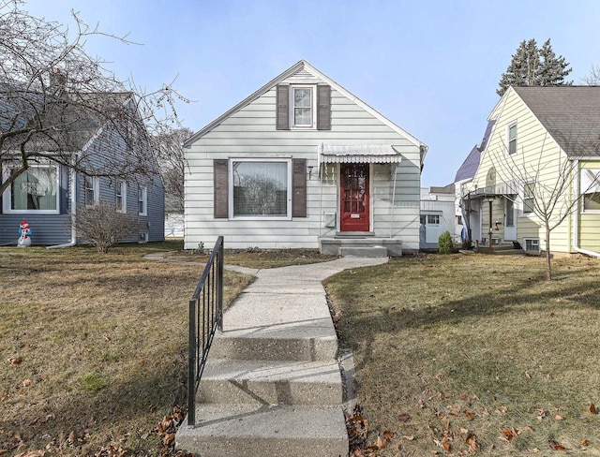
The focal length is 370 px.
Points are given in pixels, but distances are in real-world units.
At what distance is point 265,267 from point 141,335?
4257 mm

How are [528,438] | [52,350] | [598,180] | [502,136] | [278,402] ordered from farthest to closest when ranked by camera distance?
[502,136] → [598,180] → [52,350] → [278,402] → [528,438]

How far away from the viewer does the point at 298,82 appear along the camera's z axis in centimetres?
1020

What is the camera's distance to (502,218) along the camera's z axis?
14.1 meters

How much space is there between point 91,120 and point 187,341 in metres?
4.13

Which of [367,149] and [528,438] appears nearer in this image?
[528,438]

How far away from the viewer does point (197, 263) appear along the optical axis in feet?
26.8

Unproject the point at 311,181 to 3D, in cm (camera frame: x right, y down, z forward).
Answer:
(33, -132, 1019)

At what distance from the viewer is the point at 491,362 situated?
2963mm

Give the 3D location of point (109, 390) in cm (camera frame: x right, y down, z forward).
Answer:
(-141, 120, 271)

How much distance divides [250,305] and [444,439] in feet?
8.20

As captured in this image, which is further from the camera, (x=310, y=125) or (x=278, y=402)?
(x=310, y=125)

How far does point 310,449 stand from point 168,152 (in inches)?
192

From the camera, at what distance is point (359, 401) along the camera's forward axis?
2.58 metres

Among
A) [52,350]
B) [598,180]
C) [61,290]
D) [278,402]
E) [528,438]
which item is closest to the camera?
[528,438]

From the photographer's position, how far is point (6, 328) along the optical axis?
356cm

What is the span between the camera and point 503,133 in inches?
541

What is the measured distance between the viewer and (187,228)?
10.3m

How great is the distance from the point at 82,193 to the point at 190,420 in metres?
12.8

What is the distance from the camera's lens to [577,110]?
11617 millimetres

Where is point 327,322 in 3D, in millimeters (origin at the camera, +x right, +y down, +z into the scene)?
(271, 924, 3588)

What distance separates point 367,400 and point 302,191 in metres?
7.88

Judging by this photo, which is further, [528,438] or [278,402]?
[278,402]
